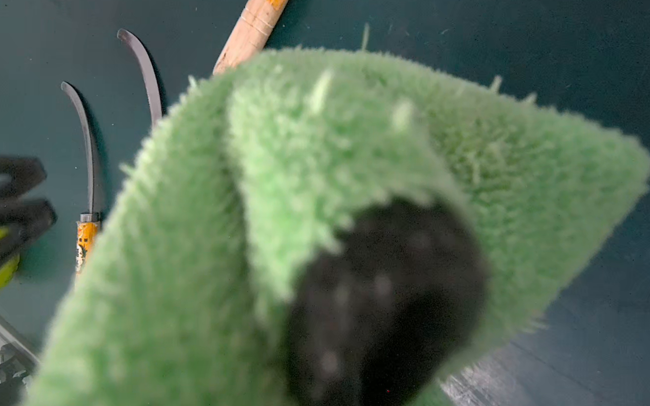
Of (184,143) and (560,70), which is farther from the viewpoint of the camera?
(560,70)

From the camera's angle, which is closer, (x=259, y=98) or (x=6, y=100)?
(x=259, y=98)

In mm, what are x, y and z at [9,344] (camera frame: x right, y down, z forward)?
(-473, 196, 463)

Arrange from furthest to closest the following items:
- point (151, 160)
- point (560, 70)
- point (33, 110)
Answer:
point (33, 110)
point (560, 70)
point (151, 160)

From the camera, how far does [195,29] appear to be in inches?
10.66

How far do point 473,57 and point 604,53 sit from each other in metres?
0.056

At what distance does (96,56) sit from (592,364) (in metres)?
0.472

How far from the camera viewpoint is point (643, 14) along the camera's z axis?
0.160 m

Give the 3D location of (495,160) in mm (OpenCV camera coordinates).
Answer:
(34, -8, 70)

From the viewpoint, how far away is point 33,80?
398 millimetres

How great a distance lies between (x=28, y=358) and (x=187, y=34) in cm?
48.4

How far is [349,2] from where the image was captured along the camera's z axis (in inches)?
8.40

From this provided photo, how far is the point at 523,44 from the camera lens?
0.179m

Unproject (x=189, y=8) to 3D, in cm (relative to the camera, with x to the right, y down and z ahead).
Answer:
(-12.1, -16.1, 27.2)

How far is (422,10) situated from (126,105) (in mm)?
291

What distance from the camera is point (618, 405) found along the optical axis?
0.176m

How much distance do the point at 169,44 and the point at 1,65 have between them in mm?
377

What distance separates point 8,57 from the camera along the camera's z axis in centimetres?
42.7

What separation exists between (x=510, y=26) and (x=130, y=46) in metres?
0.326

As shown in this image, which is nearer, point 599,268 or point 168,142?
point 168,142

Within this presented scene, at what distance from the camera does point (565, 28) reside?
0.563 ft

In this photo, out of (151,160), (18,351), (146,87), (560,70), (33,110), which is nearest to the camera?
(151,160)

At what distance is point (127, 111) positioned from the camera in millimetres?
318
